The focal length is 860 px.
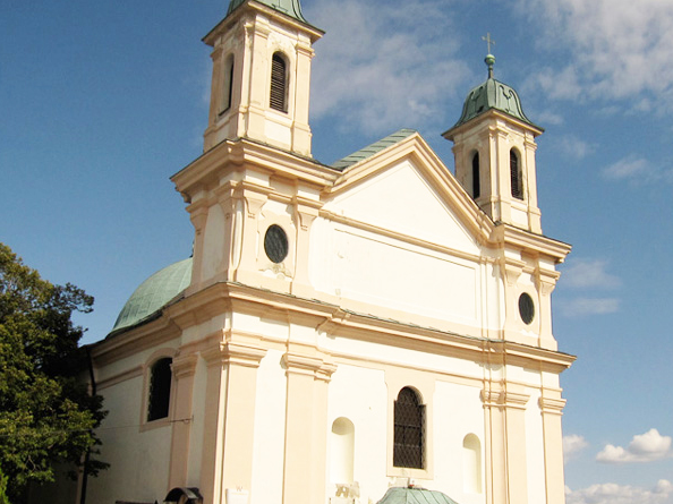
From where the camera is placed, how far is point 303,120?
968 inches

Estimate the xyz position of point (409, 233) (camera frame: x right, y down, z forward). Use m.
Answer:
(2.23, -0.55, 26.07)

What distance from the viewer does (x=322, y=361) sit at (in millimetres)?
22391

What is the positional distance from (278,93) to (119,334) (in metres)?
8.82

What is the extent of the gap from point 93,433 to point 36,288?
4.71m

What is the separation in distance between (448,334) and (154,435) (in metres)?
8.80

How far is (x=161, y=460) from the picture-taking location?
22.8m

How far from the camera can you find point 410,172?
88.5 feet

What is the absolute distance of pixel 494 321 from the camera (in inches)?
1067

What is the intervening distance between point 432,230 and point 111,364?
11.0 meters

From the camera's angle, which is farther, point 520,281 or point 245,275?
point 520,281

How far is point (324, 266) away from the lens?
944 inches

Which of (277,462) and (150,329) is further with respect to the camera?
(150,329)

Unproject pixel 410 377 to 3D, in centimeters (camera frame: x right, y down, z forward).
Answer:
(213, 361, 2446)

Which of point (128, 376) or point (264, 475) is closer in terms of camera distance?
point (264, 475)

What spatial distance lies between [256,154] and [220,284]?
3.74 m

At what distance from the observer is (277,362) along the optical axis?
71.3ft

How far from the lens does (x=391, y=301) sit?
986 inches

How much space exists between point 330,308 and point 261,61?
23.6 feet

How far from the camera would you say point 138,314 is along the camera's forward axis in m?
31.4

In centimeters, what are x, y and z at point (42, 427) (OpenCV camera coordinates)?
(-796, 477, 2362)
